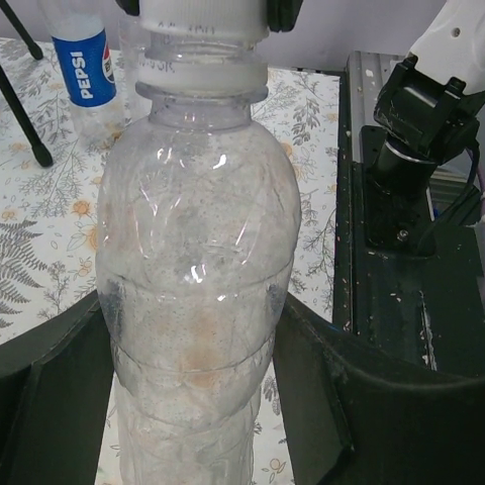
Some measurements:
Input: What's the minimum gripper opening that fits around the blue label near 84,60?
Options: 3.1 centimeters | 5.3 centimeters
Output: 5.3 centimeters
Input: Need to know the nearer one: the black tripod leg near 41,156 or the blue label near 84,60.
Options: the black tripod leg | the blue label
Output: the blue label
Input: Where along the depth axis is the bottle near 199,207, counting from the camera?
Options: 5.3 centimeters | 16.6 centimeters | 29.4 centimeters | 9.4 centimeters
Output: 9.4 centimeters
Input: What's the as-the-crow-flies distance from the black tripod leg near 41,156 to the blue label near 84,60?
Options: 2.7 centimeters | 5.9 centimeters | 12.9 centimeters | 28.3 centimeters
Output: 12.9 centimeters
